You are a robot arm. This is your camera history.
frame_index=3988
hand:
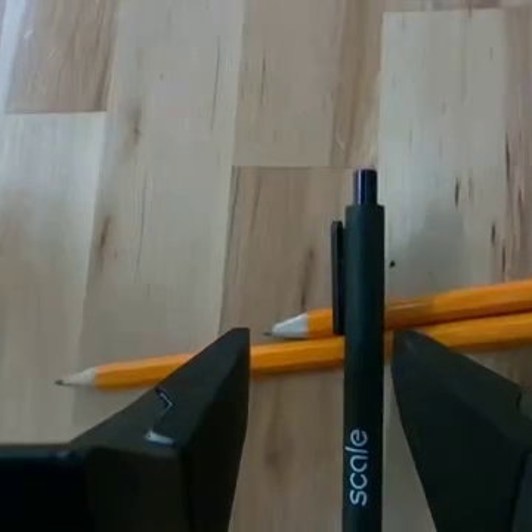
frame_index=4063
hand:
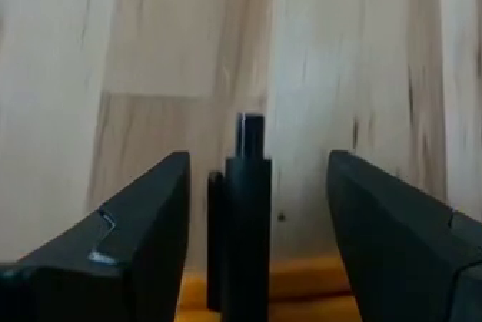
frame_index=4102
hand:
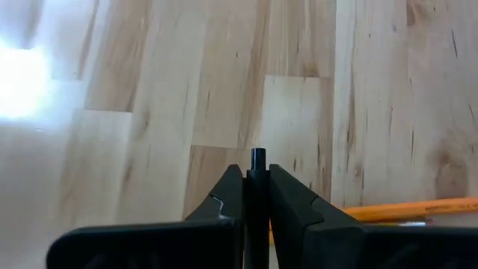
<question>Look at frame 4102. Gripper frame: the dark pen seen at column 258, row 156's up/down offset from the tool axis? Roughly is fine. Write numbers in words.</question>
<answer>Up thirteen millimetres.</answer>
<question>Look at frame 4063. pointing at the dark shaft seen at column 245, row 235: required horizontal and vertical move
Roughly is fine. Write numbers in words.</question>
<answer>Left six millimetres; down six millimetres.</answer>
